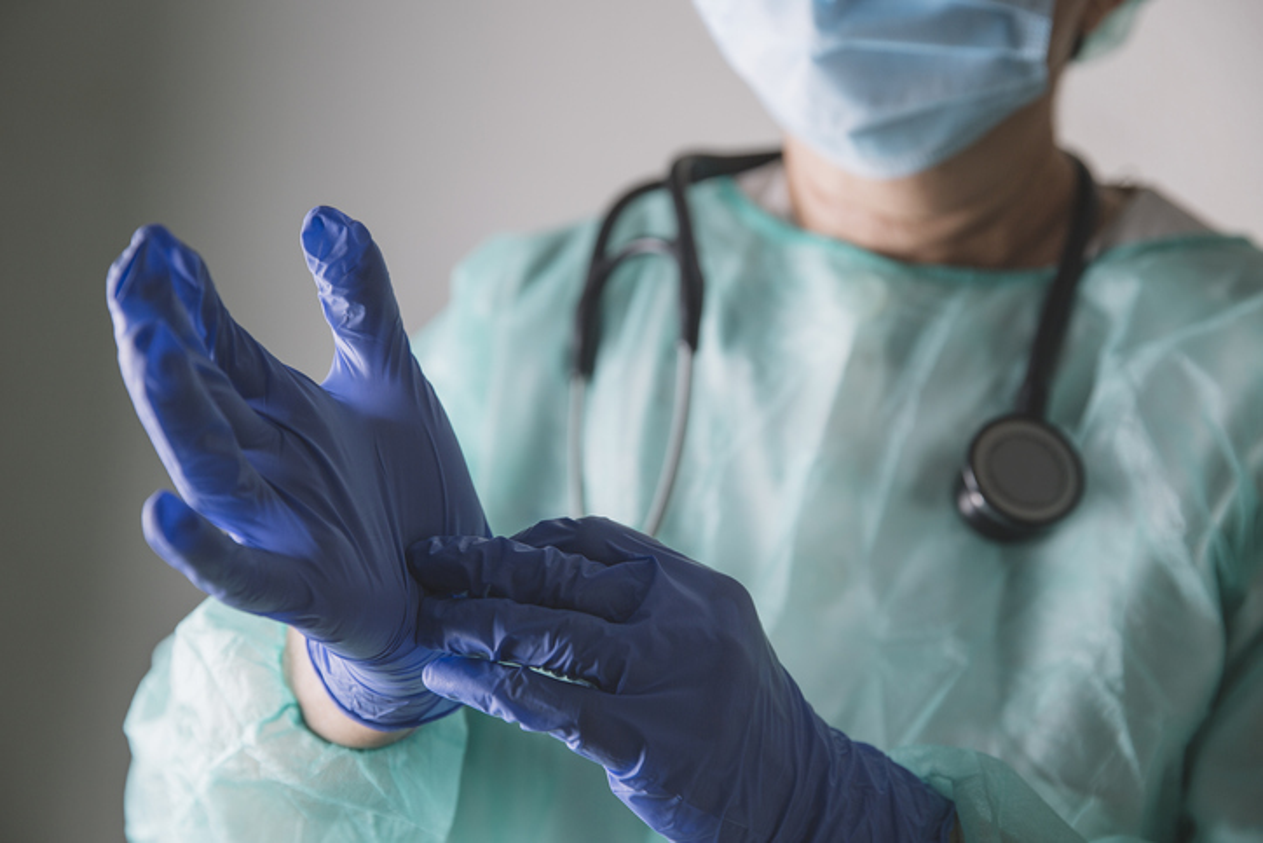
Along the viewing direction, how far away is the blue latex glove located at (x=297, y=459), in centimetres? 40.0 cm
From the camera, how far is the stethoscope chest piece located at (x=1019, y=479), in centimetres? 57.5 cm
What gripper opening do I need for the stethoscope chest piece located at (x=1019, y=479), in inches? 2.0 in
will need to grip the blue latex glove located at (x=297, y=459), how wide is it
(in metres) 0.094 m
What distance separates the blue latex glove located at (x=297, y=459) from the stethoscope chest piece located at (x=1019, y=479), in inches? 12.5 in
